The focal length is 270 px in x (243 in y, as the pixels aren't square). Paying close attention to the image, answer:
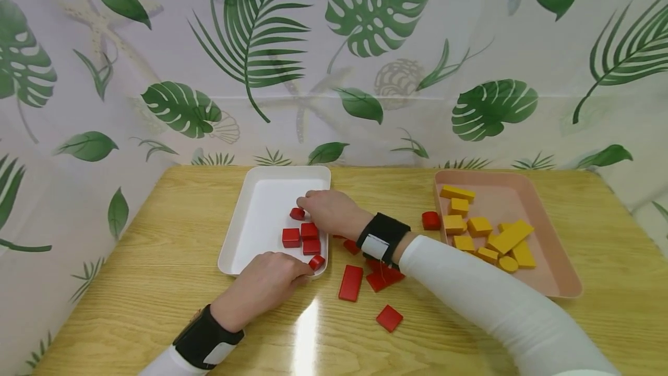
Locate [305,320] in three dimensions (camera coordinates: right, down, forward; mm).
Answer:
(-31, 232, 427)

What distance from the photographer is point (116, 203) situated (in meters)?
0.528

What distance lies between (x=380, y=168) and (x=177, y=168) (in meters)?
0.502

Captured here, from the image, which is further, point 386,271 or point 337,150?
point 337,150

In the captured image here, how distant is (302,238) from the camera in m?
0.503

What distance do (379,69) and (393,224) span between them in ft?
0.928

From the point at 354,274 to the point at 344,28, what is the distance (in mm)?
429

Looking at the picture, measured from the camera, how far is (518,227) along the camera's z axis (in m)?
0.487

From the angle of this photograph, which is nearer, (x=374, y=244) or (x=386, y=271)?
(x=374, y=244)

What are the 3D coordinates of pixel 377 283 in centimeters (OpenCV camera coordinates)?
(8.8, 17.9, 45.4)

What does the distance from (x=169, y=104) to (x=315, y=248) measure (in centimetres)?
42.5

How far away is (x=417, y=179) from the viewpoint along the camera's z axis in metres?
0.611

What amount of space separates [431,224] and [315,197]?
0.237 meters

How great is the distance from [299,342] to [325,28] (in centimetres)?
52.0

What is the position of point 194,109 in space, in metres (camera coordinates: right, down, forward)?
(-0.263, -0.174, 0.543)

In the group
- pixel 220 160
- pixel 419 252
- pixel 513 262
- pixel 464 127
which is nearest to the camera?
pixel 419 252

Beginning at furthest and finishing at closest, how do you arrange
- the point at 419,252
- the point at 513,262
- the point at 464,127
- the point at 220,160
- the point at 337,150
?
the point at 220,160 > the point at 337,150 > the point at 464,127 > the point at 513,262 > the point at 419,252

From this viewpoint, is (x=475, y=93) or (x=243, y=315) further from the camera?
(x=475, y=93)

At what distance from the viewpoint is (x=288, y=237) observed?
49.9 cm

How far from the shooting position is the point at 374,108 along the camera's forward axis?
1.657ft

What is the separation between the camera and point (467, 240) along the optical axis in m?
0.470

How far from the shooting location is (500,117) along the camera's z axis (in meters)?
0.504

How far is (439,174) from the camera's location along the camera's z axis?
0.567m
